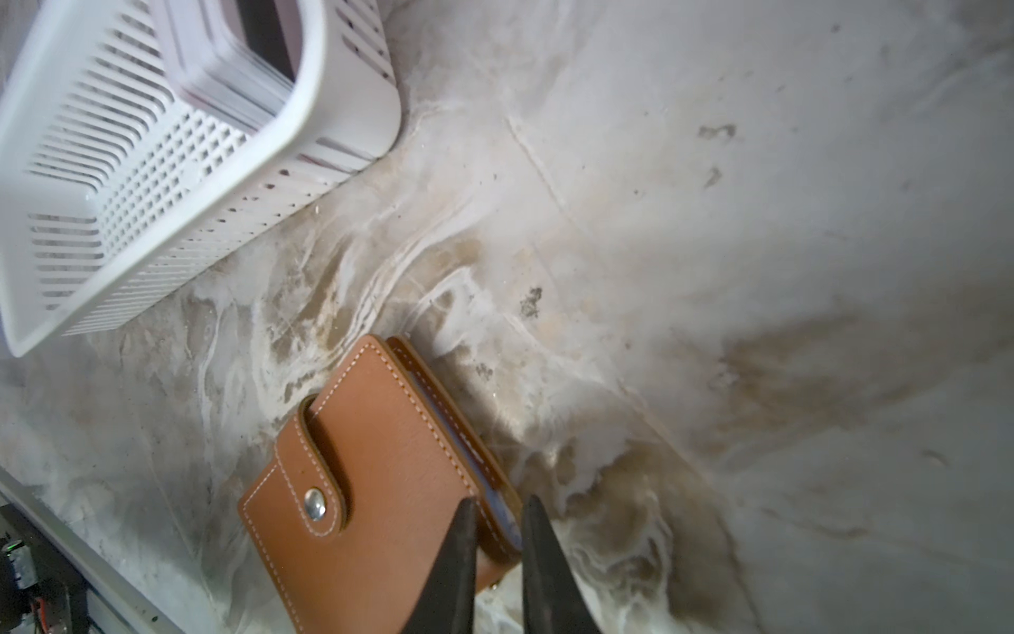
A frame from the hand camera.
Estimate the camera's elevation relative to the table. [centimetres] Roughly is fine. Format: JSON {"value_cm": 10}
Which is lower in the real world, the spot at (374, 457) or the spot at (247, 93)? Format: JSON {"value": "spot at (374, 457)"}
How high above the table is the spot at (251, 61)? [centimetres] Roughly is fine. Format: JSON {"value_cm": 5}
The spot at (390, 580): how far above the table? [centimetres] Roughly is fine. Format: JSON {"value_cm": 2}
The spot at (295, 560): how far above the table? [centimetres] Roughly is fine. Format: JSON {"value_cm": 2}
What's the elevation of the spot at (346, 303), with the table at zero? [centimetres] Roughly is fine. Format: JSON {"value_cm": 0}
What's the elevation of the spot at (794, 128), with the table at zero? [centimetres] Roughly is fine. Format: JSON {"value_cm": 0}
